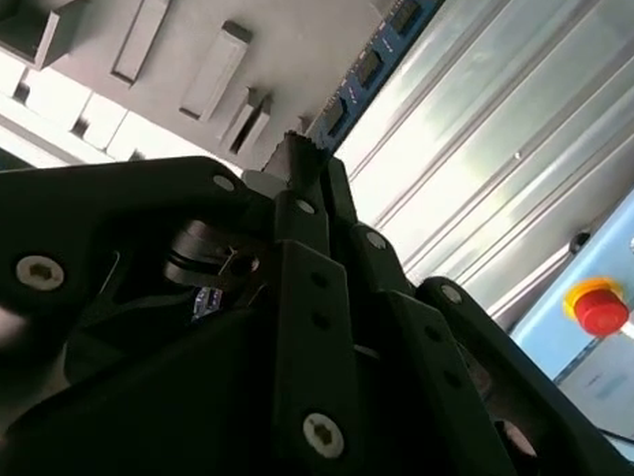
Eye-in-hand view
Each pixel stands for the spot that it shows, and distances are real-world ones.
[INFO] the spot at pixel <376, 471>–the spot at pixel <489, 21> distance: 28.4 centimeters
[INFO] the grey holder at <144, 32> camera range: 28.1 centimeters
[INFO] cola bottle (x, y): No cola bottle in view
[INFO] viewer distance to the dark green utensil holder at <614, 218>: Not in the image
[INFO] measured depth of the spot at pixel <258, 114>: 29.9 centimeters
[INFO] red button position in the image: <599, 307>
